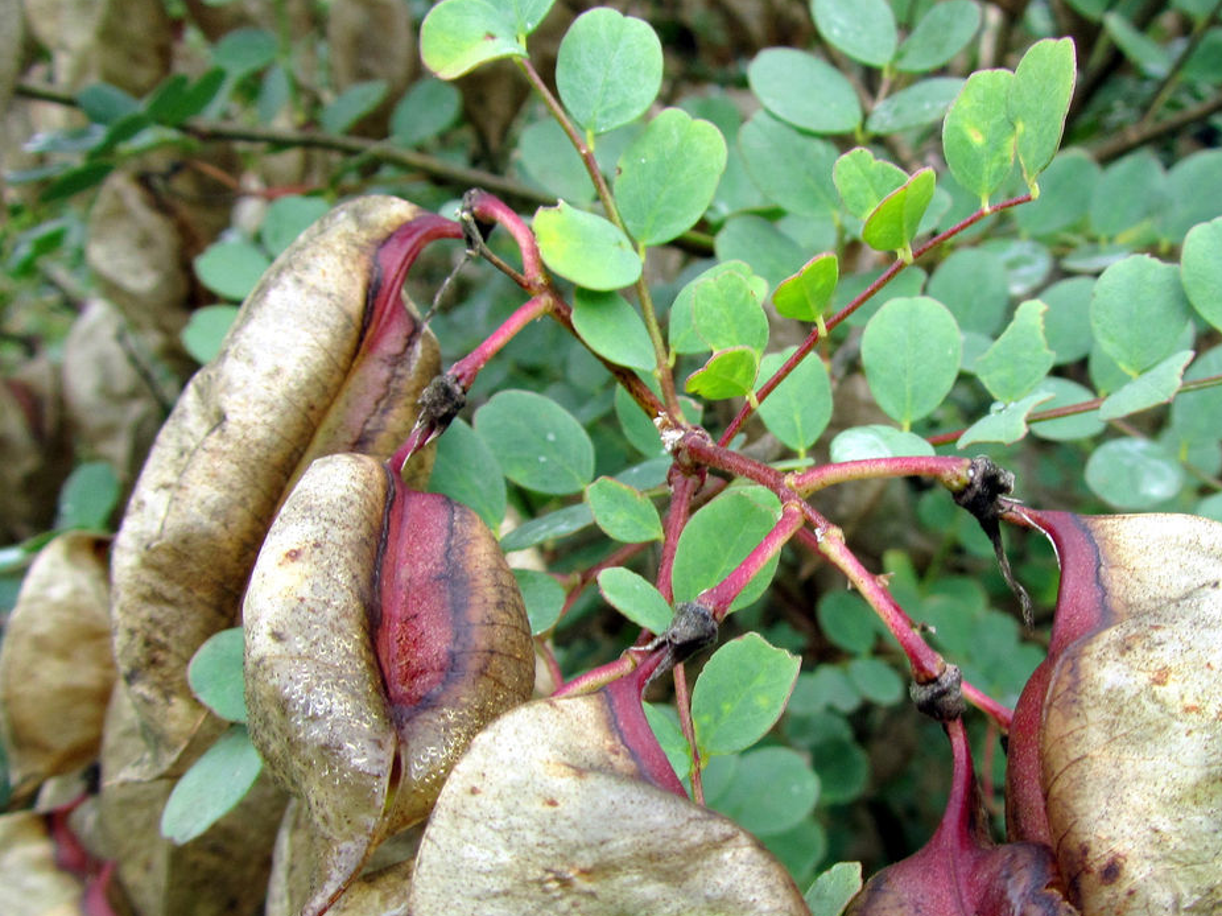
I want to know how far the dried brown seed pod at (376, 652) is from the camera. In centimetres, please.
14.6 cm or so.

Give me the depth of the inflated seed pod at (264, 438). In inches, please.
6.5 in.

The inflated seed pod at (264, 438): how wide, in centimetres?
Just about 2.1 cm.

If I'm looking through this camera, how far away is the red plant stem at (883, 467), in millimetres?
Depth: 146 mm.

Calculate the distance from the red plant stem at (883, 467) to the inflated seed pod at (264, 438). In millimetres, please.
Straight line: 62 mm.

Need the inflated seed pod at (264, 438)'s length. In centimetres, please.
I'd guess 6.2 cm.

